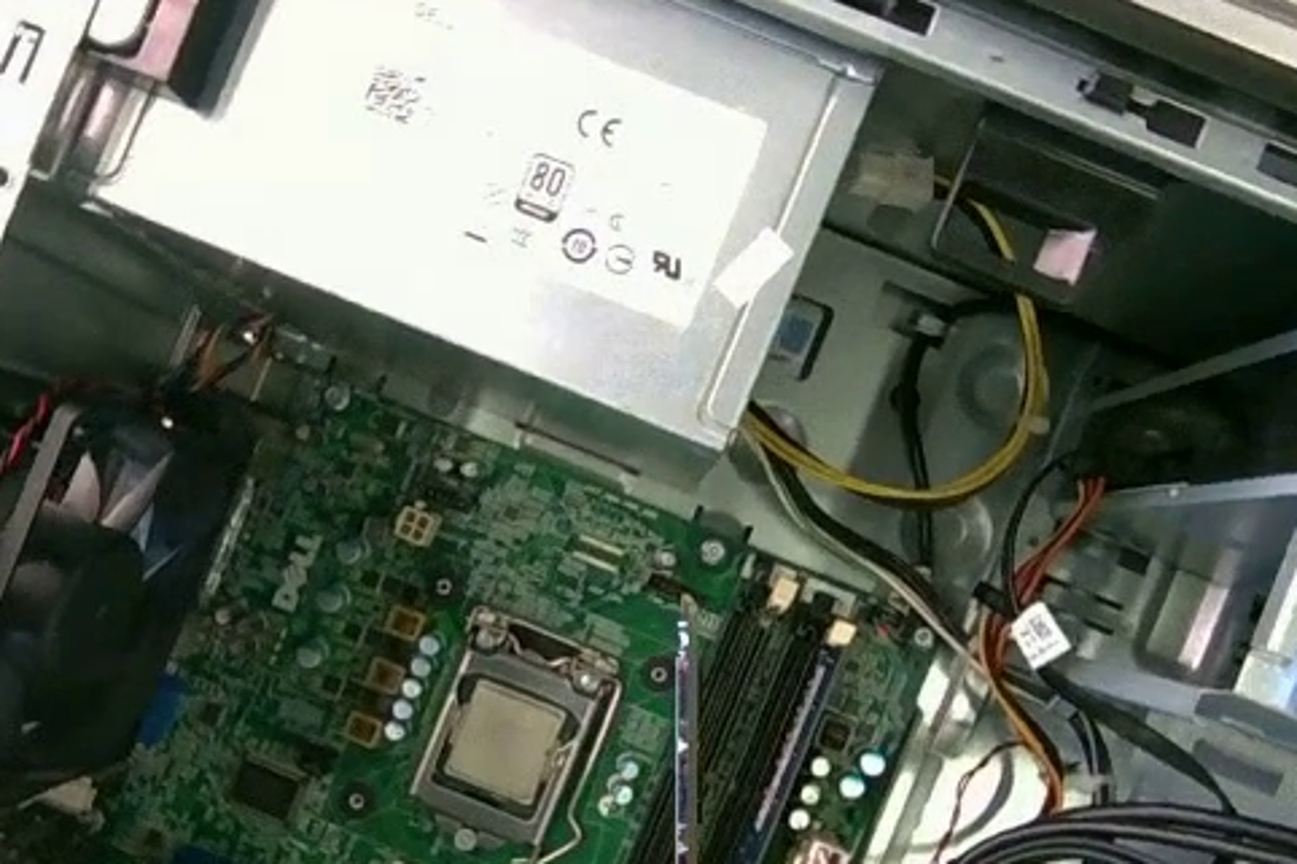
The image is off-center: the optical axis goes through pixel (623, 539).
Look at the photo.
Operator: Roughly where is the blue strip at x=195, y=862 relative to the camera, in inches? Use x right, y up, z backward for the axes and give x, y, z.
Robot: (-5.4, -4.0, -13.3)
Operator: Where is the processor socket located with respect to the camera? Answer as x, y, z in inches, with axes x right, y up, z backward.
Robot: (-1.2, -2.0, -13.3)
